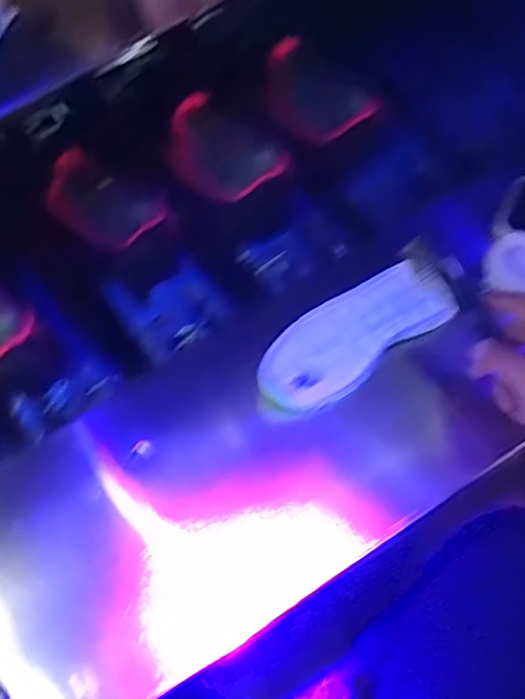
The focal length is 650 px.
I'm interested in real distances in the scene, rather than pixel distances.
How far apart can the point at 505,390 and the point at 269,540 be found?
277 millimetres

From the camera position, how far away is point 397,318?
625mm

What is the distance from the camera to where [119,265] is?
27.14 inches

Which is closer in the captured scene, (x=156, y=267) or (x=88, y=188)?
(x=88, y=188)

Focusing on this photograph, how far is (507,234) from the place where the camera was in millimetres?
660

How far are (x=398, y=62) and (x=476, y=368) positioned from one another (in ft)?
2.722

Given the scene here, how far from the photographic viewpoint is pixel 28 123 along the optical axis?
2.687 ft

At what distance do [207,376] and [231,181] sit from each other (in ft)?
0.690

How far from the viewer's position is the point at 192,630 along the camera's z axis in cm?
66.3

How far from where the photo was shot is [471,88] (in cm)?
118.4

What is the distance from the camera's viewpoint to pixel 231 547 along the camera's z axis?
2.227ft

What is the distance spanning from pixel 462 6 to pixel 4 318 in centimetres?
88.6

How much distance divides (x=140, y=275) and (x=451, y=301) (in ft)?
0.985

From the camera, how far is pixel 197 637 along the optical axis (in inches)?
26.02

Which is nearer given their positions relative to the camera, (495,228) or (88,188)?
(88,188)

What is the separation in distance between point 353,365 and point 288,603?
10.05 inches

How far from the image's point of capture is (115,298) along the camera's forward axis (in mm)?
691

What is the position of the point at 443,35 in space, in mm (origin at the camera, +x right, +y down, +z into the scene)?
(268, -460, 1181)

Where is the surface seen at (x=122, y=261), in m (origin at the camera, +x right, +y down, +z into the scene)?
(-0.145, -0.083, 0.689)

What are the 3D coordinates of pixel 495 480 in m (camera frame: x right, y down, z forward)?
(0.271, 0.161, 0.781)
